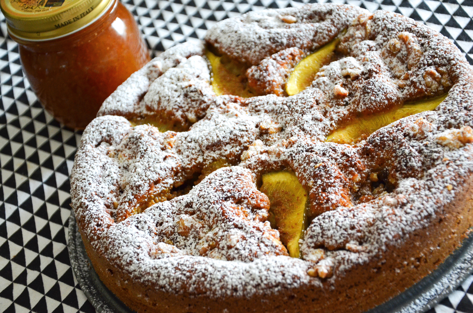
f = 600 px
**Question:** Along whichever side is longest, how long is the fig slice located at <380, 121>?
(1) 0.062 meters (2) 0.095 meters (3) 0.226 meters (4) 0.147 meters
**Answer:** 1

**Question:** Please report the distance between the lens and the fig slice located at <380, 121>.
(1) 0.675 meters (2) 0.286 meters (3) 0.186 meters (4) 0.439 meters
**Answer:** 2

